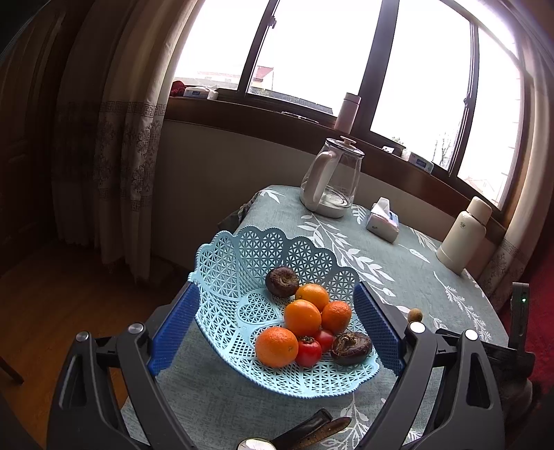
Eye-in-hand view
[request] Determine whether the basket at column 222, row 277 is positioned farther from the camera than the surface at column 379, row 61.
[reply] No.
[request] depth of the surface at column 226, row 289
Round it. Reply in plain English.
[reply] Estimated at 22 centimeters.
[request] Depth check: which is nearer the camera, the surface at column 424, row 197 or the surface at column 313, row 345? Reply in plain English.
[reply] That would be the surface at column 313, row 345.
